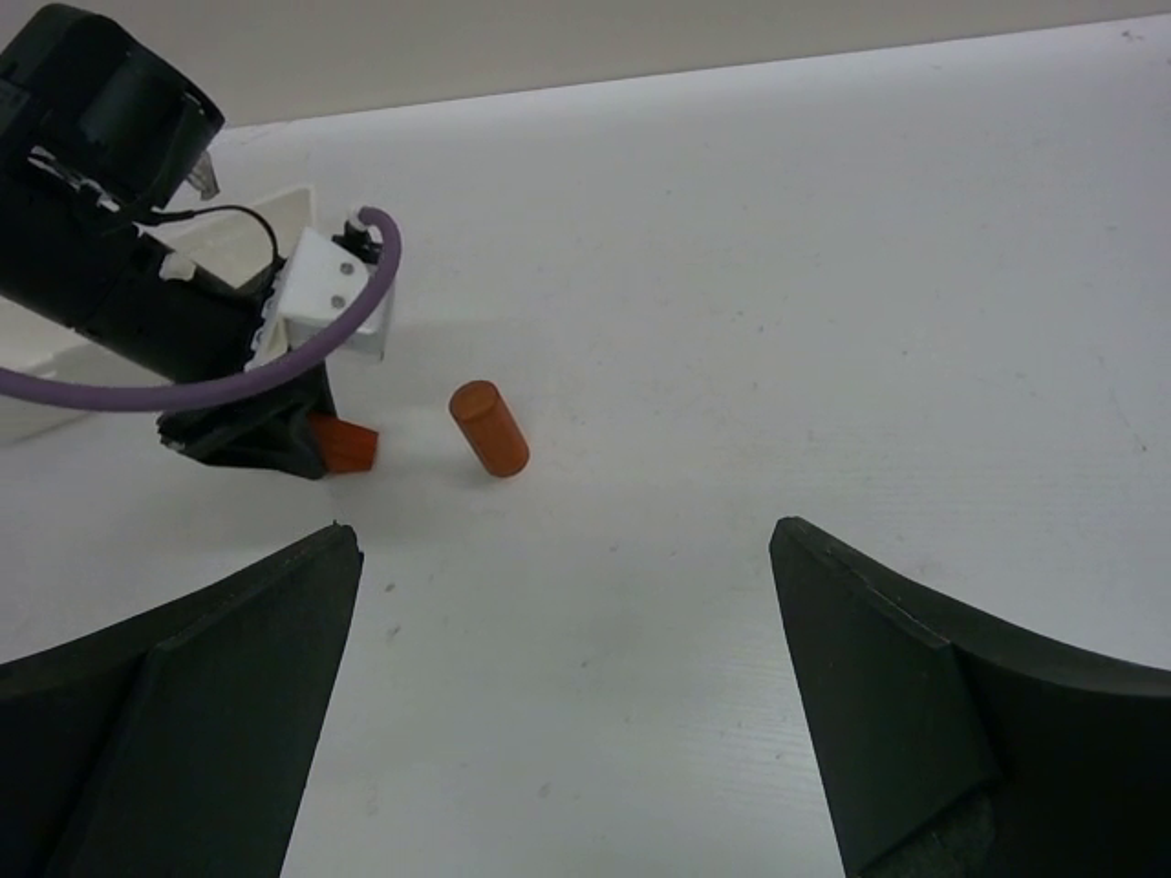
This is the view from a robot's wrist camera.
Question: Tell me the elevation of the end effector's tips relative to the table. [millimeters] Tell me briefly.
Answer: The drop is 219 millimetres.

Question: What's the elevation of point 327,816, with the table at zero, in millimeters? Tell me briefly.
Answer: It's 0 millimetres up.

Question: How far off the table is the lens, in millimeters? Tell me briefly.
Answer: The camera is at 350 millimetres.

